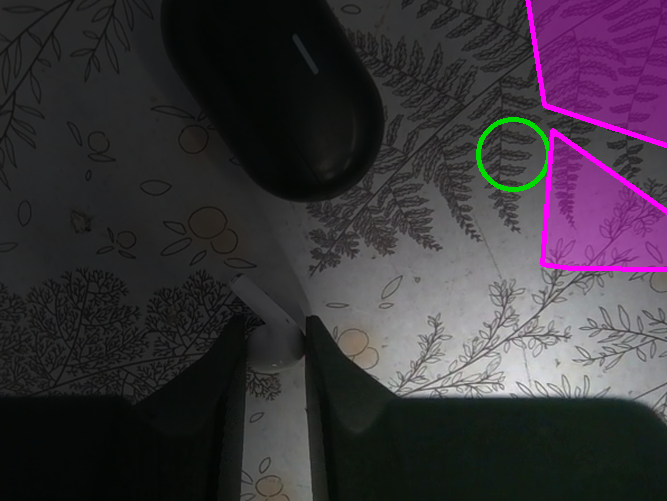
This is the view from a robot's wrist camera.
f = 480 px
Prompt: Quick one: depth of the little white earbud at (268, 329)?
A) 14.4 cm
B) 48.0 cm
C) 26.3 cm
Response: A) 14.4 cm

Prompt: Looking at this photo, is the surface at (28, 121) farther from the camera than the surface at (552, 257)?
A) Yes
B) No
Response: B) No

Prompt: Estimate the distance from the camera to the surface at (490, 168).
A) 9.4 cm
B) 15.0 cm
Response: B) 15.0 cm

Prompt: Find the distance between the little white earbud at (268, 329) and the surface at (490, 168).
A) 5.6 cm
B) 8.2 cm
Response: B) 8.2 cm

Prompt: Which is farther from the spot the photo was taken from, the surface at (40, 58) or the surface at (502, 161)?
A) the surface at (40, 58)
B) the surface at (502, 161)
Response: B) the surface at (502, 161)

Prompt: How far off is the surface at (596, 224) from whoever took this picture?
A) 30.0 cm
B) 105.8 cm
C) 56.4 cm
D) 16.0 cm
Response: D) 16.0 cm

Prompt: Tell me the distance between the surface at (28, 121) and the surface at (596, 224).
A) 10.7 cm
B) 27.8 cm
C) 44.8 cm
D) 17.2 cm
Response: D) 17.2 cm

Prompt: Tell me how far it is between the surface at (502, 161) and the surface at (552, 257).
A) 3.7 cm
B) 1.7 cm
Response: A) 3.7 cm

